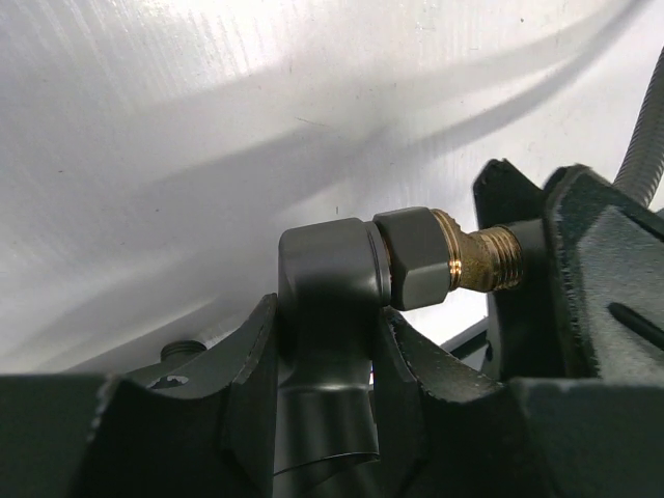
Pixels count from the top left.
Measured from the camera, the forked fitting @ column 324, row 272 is 113 mm away.
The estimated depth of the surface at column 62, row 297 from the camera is 145 mm.
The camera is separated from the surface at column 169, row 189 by 140 mm.
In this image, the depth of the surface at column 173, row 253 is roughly 155 mm.
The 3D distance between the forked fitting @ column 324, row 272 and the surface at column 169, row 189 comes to 66 mm.
